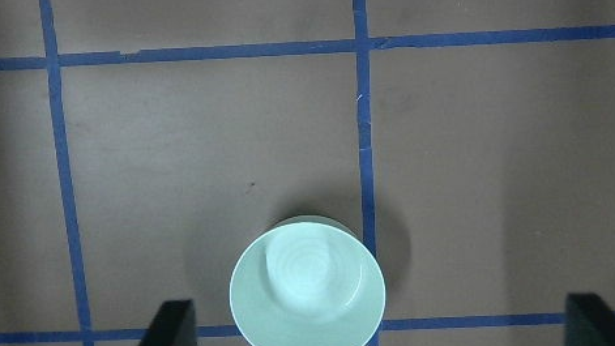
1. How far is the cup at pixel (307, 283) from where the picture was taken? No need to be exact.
0.51 metres
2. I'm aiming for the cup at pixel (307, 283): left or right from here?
left
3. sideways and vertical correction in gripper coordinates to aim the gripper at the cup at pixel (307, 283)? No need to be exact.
left: 0.04 metres, down: 0.14 metres
